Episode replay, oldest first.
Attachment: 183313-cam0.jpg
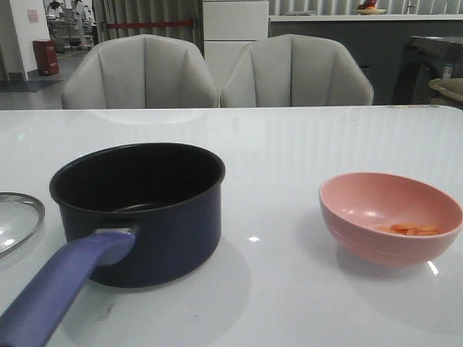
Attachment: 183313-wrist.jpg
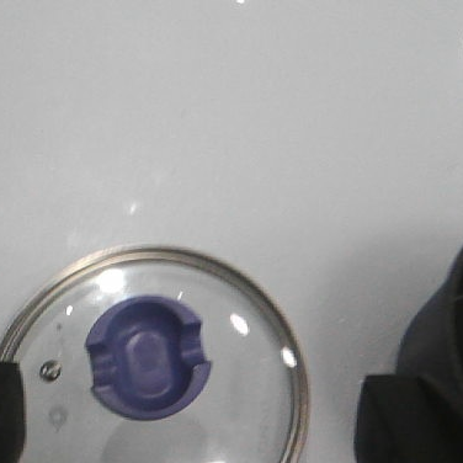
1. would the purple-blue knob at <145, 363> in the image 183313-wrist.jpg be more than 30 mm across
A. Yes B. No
A.
